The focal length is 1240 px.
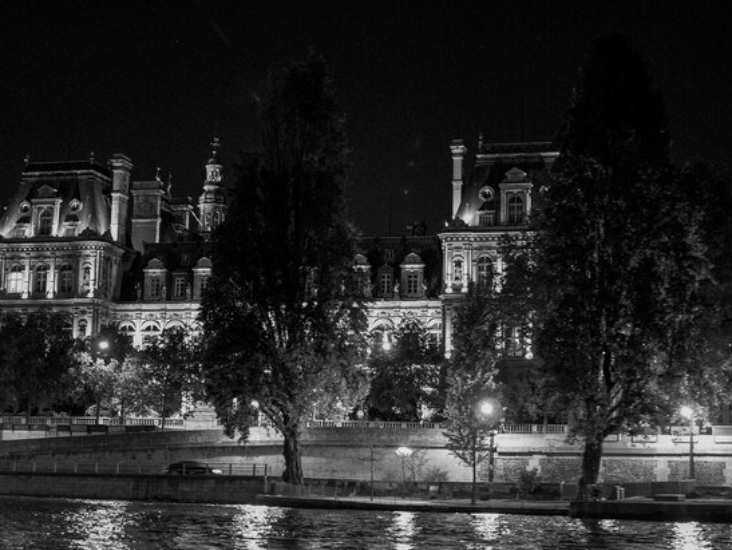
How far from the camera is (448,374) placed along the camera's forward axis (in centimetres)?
5876

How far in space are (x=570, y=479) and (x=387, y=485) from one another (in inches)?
471

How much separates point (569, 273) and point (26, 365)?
41409 mm

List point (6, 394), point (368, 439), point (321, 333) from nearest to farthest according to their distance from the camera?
point (321, 333), point (368, 439), point (6, 394)

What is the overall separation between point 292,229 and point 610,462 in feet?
65.4

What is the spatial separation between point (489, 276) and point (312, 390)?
18.7 metres

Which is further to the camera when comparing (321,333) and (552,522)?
(321,333)

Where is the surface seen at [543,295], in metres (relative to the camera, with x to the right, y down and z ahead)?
(6.94, 0.78, 48.41)

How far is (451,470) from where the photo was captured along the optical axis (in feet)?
202

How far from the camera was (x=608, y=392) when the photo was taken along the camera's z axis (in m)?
46.3

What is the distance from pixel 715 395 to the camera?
4713 centimetres

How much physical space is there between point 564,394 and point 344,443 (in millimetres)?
19309

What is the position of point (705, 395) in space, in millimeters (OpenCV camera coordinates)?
(12746, 4517, 46539)

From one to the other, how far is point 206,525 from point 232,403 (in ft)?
37.2

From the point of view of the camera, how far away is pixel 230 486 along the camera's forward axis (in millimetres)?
48538

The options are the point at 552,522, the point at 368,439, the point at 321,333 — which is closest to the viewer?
the point at 552,522

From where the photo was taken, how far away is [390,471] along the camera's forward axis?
207 ft

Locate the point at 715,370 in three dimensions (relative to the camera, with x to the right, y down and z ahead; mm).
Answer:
(13422, 3652, 47694)

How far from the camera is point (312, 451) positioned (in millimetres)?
63996

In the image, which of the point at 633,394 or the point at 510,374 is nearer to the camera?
the point at 633,394

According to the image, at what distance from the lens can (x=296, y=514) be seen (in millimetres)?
42777

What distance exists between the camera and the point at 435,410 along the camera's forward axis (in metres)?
75.8

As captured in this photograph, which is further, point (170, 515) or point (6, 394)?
point (6, 394)
